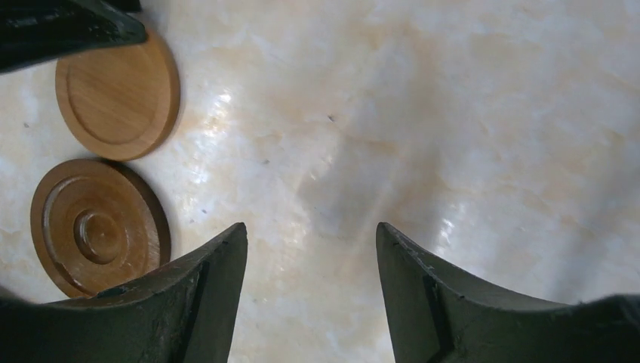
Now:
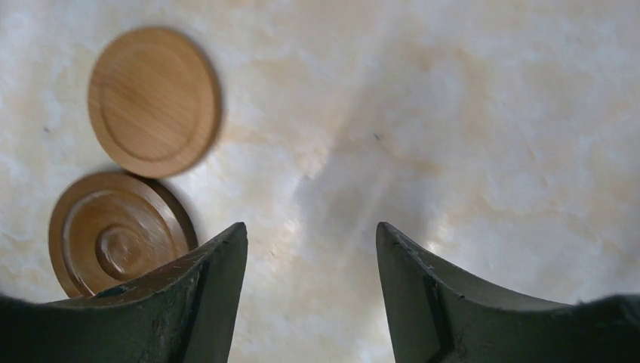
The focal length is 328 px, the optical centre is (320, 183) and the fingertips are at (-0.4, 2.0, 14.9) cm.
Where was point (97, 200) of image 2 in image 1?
[72, 186]
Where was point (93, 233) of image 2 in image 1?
[70, 219]
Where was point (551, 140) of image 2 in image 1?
[502, 114]
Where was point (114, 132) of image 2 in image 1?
[82, 120]
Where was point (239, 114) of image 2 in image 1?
[199, 102]
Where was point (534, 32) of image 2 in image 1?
[480, 3]
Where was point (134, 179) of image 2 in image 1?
[104, 165]
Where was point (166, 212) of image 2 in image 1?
[135, 195]
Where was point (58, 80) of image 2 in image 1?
[34, 77]
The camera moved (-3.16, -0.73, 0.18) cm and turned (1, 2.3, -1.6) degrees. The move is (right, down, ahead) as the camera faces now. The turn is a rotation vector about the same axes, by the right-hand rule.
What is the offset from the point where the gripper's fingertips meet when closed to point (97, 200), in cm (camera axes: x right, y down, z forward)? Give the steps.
In image 1: (72, 186)
Lens distortion: small
Corrected for the turn = (72, 186) rotated by (-1, -2.3, 1.6) degrees = (51, 185)
Parallax in x = 51 - 97 = -46 px
Pixels from centre = 51 - 320 = -269 px
Depth = (focal length * move right - pixels from centre * move ahead) / parallax = (328 * (-3.16) - (-269) * 0.18) / (-46) = (-1036.48 - (-48.42)) / (-46) = -988.06 / (-46) = 21.5 cm
Right of the camera ~ -14.8 cm
Down from the camera ~ 1.1 cm
From the fingertips = (right, down, depth) - fingertips = (-14.8, 1.1, 21.5) - (-0.4, 2.0, 14.9) = (-14.4, -0.9, 6.6) cm
Between the fingers? no
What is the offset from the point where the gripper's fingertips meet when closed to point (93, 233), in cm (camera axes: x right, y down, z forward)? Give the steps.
In image 1: (70, 219)
Lens distortion: small
Corrected for the turn = (70, 219) rotated by (-1, -2.3, 1.6) degrees = (47, 219)
Parallax in x = 47 - 93 = -46 px
Pixels from centre = 47 - 320 = -273 px
Depth = (focal length * move right - pixels from centre * move ahead) / parallax = (328 * (-3.16) - (-273) * 0.18) / (-46) = (-1036.48 - (-49.14)) / (-46) = -987.34 / (-46) = 21.5 cm
Right of the camera ~ -15.1 cm
Down from the camera ~ 3.3 cm
From the fingertips = (right, down, depth) - fingertips = (-15.1, 3.3, 21.5) - (-0.4, 2.0, 14.9) = (-14.7, 1.3, 6.6) cm
Between the fingers? no
